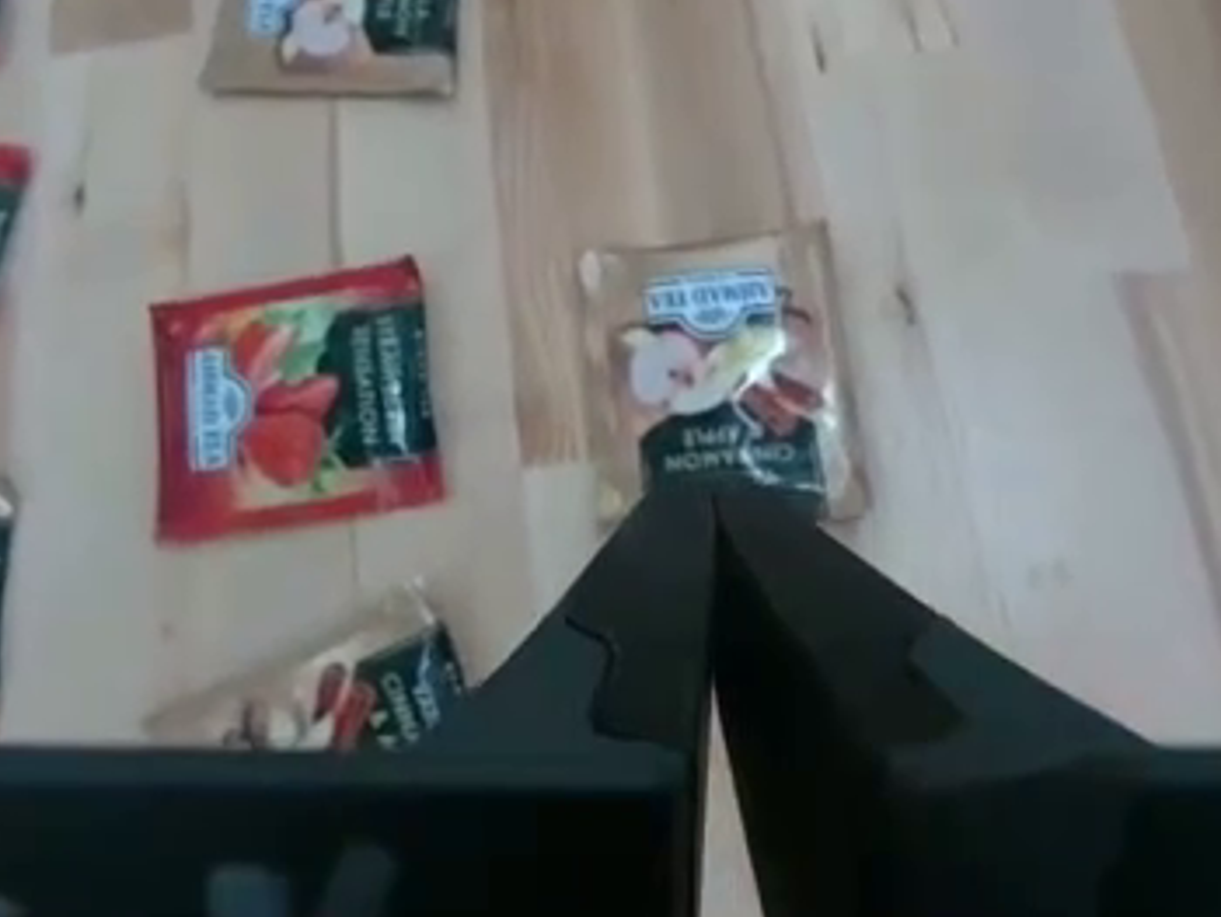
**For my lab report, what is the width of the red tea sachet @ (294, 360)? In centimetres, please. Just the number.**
7.0

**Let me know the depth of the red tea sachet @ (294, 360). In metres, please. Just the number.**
0.297

